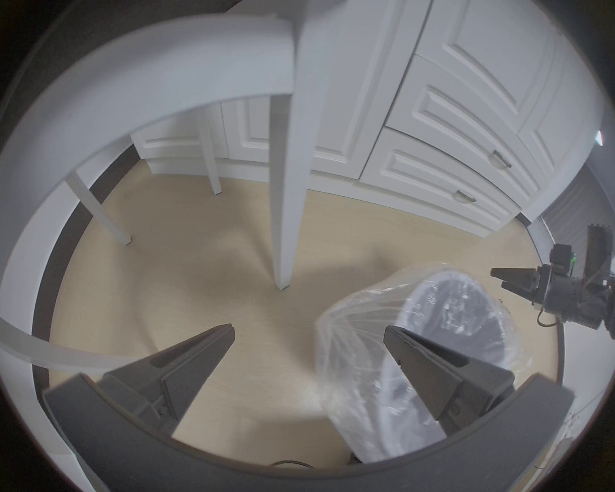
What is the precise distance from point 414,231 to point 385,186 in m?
0.197

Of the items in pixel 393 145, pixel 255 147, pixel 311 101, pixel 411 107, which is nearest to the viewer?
pixel 311 101

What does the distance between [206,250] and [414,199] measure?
67.0cm

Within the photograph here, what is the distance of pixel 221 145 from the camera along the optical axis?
1.322 ft

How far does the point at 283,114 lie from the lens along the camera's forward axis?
3.14 inches

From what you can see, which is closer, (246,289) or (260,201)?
(246,289)

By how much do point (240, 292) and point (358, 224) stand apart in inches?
15.14

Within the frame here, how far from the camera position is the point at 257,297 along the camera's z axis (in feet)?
1.140

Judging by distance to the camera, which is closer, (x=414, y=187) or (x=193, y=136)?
(x=193, y=136)

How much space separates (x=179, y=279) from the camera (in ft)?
1.097

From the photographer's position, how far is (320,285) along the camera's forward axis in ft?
1.263

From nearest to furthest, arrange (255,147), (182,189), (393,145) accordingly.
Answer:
(393,145) → (255,147) → (182,189)

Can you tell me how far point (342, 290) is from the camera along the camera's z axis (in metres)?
0.386

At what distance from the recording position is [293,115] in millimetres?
78

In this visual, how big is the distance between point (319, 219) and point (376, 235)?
0.603 feet

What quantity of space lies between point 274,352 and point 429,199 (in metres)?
0.649

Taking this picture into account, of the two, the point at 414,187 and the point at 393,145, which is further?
the point at 414,187

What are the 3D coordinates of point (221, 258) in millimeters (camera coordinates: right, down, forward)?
(-211, 28, 380)

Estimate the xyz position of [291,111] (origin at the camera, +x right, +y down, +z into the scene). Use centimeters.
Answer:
(-0.8, -7.5, 7.6)

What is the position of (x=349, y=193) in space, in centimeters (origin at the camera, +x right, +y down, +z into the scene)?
(14.3, -18.0, 53.8)

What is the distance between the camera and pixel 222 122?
344 mm

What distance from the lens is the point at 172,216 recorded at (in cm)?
41.5

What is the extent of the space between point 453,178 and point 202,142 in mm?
724
